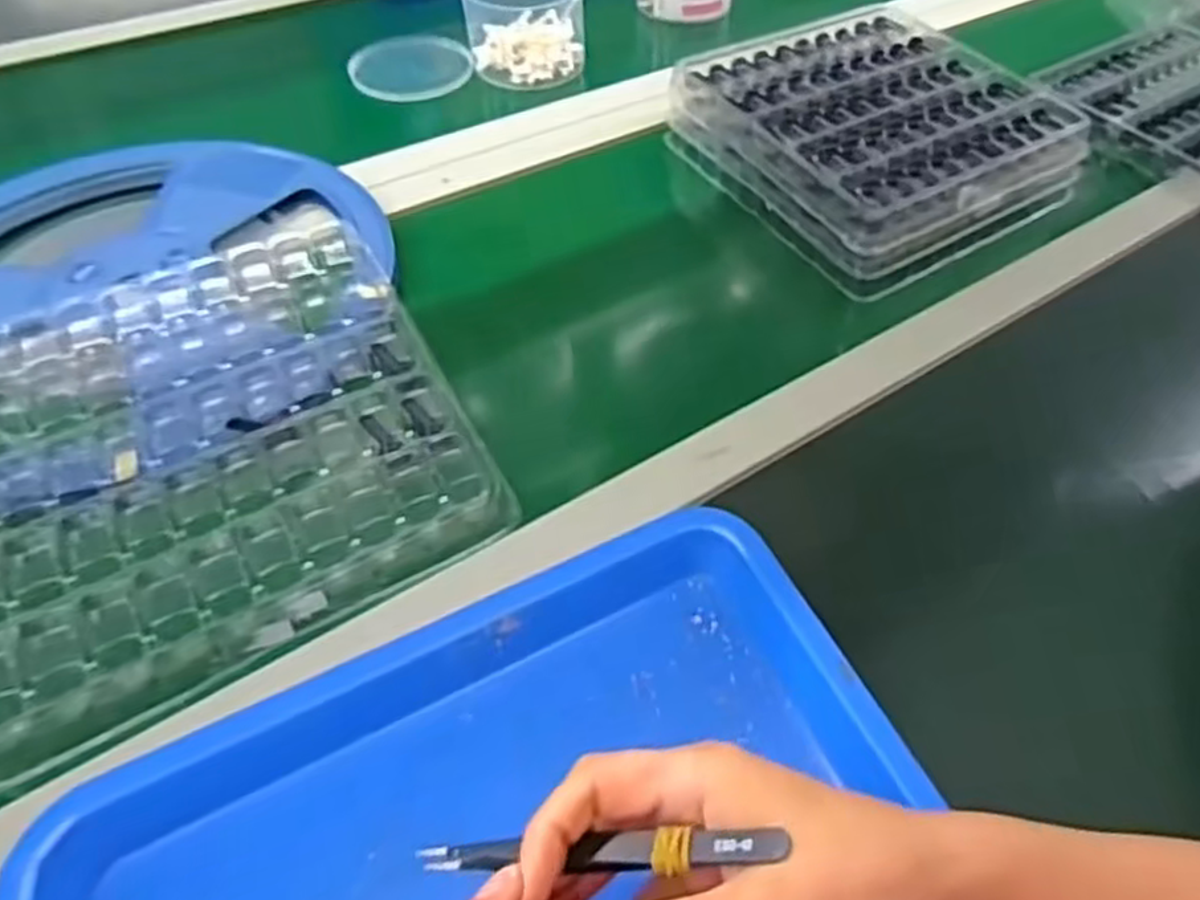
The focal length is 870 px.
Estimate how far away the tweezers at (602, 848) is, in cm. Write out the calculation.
Opposite edges: (419, 853), (791, 850)
Actual size across the view: about 12.0 cm
Apparent size = sqrt((791 - 419)^2 + (853 - 850)^2) = 372 px
Depth = focal length * actual size / apparent size = 870 * 12.0 / 372 = 28.1 cm
